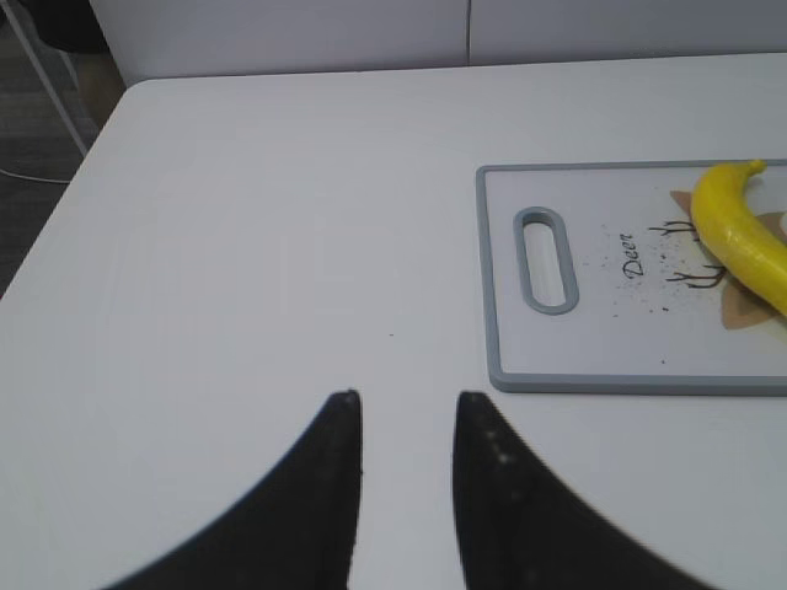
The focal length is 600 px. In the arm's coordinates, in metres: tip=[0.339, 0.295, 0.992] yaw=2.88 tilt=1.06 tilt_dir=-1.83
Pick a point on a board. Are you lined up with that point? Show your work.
Board: pixel (590, 375)
Going straight down, the gripper lands: below the picture
Offset right in the picture ~ 0.120 m
Offset up in the picture ~ 0.152 m
Picture right, in the arm's axes = (cos(yaw), sin(yaw)) = (cos(2.88), sin(2.88)) = (-0.966, 0.259)
Picture up, in the arm's axes = (-sin(yaw), cos(yaw)) = (-0.259, -0.966)
Move = offset right * picture right + offset up * picture up = 0.120 * (-0.966, 0.259) + 0.152 * (-0.259, -0.966) = (-0.155, -0.116) m
New position = tip + move = (0.339, 0.295) + (-0.155, -0.116) = (0.184, 0.179) m
Length of the move = sqrt((-0.155)**2 + (-0.116)**2) = 0.194 m
Lined up (within 0.02 m)? 0.194 >= 0.02, so no
